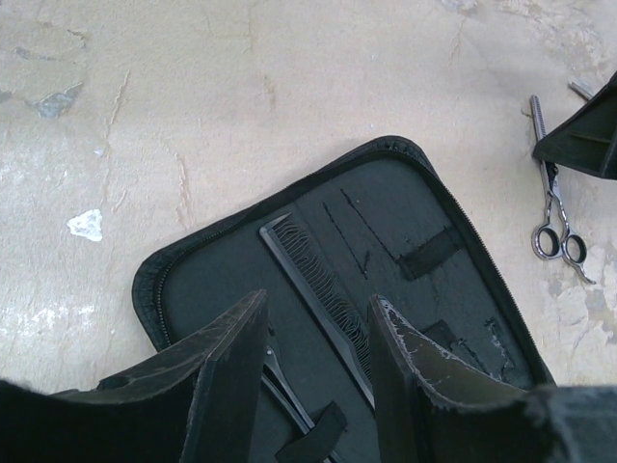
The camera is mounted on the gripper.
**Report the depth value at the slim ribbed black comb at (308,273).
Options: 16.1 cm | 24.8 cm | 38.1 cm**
24.8 cm

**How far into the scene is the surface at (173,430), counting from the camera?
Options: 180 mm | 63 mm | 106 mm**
63 mm

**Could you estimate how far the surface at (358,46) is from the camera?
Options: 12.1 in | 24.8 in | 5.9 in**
12.1 in

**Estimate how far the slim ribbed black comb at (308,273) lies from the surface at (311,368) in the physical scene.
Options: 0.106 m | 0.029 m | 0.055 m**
0.055 m

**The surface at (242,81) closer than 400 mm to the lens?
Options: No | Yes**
Yes

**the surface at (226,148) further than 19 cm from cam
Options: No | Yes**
Yes

